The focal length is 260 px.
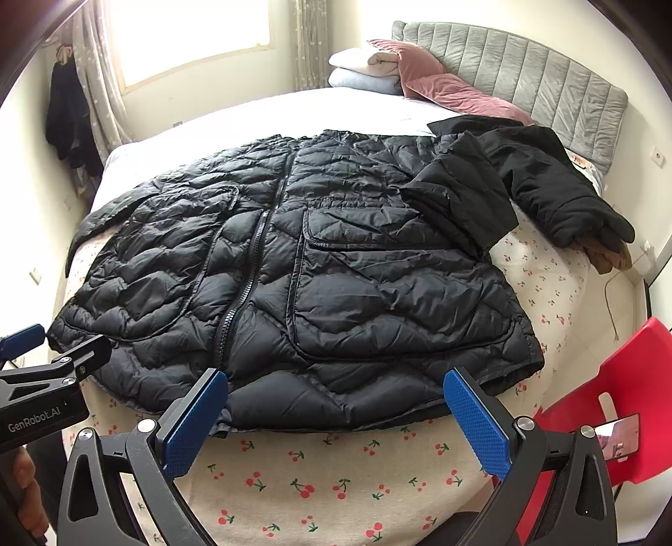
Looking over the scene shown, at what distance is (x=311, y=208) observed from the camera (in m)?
0.34

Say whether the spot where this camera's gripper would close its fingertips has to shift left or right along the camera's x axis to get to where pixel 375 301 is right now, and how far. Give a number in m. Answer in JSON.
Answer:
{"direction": "right", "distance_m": 0.032}

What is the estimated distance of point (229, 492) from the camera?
0.485 ft

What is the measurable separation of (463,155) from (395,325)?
0.29 m

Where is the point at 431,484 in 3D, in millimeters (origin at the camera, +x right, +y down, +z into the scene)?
(75, 149, 153)

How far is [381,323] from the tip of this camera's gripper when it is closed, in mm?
84

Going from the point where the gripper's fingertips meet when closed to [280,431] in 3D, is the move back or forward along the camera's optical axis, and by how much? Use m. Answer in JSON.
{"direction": "forward", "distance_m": 0.035}

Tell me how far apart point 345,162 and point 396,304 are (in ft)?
1.09

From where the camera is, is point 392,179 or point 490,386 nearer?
point 490,386

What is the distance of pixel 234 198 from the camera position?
358 millimetres

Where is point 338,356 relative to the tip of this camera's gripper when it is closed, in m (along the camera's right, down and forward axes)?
(0.001, 0.011, 0.065)

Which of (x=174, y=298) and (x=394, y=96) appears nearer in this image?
(x=174, y=298)

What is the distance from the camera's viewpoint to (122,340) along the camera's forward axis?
186 millimetres

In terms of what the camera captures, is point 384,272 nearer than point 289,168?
Yes

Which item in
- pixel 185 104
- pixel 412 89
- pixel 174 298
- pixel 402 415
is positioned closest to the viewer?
pixel 402 415

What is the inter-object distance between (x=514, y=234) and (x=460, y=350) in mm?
308

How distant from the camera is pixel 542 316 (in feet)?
0.83

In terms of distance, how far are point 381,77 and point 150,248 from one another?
1.74 m

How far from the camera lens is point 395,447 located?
0.583 feet

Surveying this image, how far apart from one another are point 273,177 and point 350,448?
42.5cm

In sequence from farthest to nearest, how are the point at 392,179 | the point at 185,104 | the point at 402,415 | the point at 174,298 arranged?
1. the point at 185,104
2. the point at 392,179
3. the point at 174,298
4. the point at 402,415

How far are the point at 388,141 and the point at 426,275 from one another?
0.40m

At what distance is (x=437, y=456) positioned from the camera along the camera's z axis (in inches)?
6.63

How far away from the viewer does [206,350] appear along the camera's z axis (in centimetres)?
19.4

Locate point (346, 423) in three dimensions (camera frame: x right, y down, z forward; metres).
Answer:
(0.007, 0.089, 0.164)

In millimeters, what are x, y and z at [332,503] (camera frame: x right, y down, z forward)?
(-3, 157, 148)

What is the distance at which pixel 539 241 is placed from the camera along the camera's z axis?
1.188ft
